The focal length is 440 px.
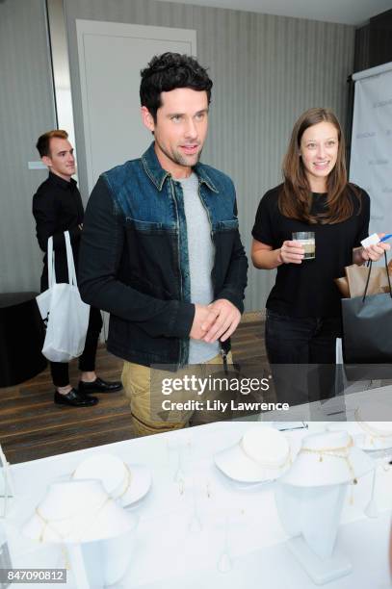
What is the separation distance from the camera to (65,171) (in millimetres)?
2641

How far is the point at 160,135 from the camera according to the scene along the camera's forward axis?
1.26 meters

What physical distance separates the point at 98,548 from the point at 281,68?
4.40 metres

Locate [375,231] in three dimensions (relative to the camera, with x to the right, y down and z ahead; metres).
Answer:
(1.69, -0.59, 4.15)

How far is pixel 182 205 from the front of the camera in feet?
4.36

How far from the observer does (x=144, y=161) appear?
4.33ft

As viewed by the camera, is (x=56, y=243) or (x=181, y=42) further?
(x=181, y=42)

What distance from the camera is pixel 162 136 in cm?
125

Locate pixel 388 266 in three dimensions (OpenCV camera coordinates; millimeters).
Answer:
(643, -95, 1471)

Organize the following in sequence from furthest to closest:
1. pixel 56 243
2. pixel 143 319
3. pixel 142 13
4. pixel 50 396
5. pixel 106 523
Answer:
1. pixel 142 13
2. pixel 50 396
3. pixel 56 243
4. pixel 143 319
5. pixel 106 523

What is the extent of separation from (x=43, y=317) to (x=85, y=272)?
1346 mm

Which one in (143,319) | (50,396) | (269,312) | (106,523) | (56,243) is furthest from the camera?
(50,396)

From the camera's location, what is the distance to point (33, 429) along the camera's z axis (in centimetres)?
260

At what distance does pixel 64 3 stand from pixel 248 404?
3.55m

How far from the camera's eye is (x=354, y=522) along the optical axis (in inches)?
34.4

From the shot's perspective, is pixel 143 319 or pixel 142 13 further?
pixel 142 13

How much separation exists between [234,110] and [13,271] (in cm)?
247

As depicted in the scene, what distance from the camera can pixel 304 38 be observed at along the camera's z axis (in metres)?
4.18

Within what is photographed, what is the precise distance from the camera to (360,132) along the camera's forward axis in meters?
4.14

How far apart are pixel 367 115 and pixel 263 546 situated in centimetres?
410

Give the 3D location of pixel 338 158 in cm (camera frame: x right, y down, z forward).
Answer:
(53, -51, 165)

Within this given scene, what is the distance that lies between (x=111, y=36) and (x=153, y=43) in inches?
14.2

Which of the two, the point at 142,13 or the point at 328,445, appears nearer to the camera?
the point at 328,445
